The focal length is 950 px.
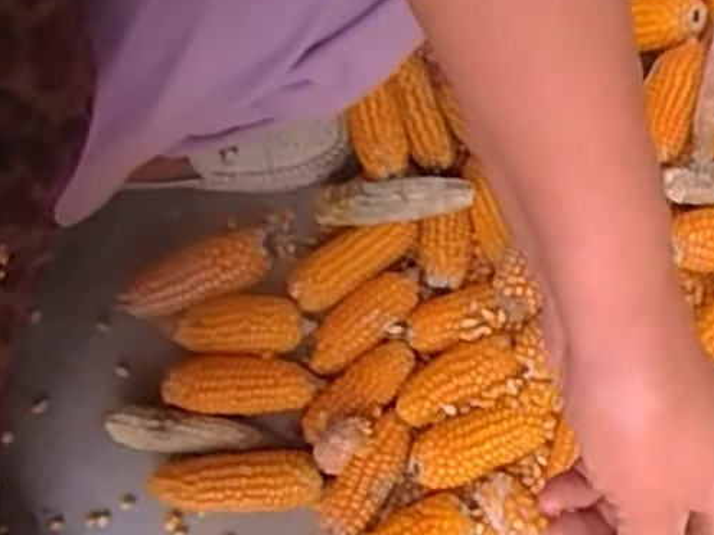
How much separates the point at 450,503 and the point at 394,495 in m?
0.046

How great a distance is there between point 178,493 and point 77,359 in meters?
0.127

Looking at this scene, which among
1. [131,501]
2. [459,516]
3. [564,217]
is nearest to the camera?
[564,217]

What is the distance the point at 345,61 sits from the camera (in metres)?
0.388

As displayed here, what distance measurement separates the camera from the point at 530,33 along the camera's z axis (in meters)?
0.271

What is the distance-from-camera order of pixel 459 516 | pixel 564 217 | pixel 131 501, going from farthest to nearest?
1. pixel 131 501
2. pixel 459 516
3. pixel 564 217

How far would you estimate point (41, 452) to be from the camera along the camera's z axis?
0.655 metres

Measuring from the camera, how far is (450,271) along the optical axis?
62.7 centimetres

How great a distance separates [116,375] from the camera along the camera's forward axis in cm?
66.8

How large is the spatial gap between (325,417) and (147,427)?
11.5cm

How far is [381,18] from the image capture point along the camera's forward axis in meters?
0.377

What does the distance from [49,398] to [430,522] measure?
10.72 inches

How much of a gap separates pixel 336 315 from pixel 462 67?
0.356 meters

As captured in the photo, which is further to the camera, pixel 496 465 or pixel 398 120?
pixel 398 120

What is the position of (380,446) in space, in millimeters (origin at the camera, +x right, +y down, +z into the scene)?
(15, 112, 598)

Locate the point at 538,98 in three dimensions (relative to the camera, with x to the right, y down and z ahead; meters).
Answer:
(0.053, -0.050, 0.276)

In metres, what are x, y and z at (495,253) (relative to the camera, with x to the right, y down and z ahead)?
(0.093, -0.010, 0.632)

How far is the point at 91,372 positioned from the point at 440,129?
289 millimetres

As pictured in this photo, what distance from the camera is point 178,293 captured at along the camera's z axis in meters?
0.647

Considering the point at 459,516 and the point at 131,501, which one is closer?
the point at 459,516

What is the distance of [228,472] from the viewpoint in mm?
609

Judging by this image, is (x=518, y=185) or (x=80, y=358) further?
(x=80, y=358)

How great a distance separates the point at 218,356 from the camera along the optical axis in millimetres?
631
